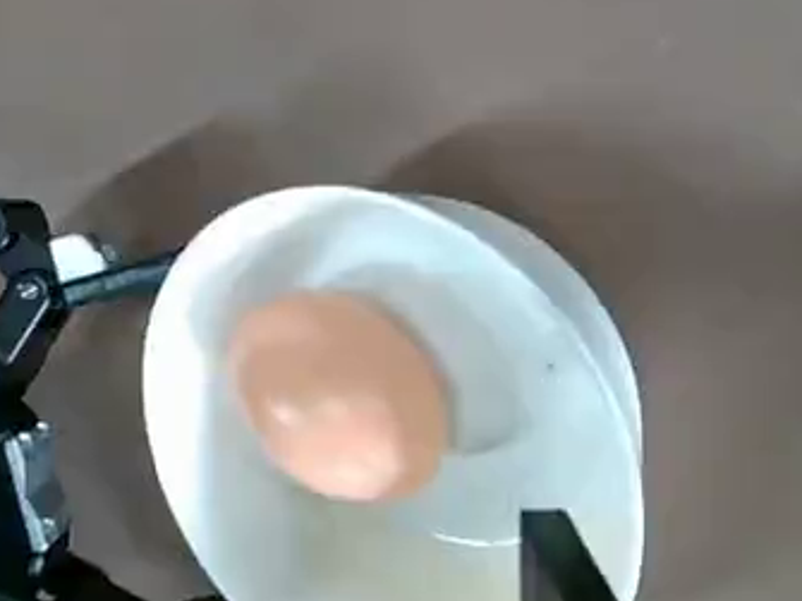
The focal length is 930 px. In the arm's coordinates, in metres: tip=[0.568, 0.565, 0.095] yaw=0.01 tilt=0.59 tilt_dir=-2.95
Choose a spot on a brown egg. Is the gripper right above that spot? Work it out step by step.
Brown egg: at (338, 384)
Where the gripper would land: (392, 418)
Error right in the picture ≈ -0.012 m
Error up in the picture ≈ 0.006 m
Picture right, in the arm's axes = (cos(yaw), sin(yaw)) = (cos(0.01), sin(0.01)) = (1.000, 0.010)
Picture up, in the arm's axes = (-sin(yaw), cos(yaw)) = (-0.010, 1.000)
Move = error right × picture right + error up × picture up = -0.012 × (1.000, 0.010) + 0.006 × (-0.010, 1.000) = (-0.012, 0.006) m
New position = tip + move = (0.568, 0.565) + (-0.012, 0.006) = (0.556, 0.571) m
Length of the move = √((-0.012)² + 0.006²) = 0.013 m
Lined up (within 0.02 m)? 0.013 < 0.02, so yes
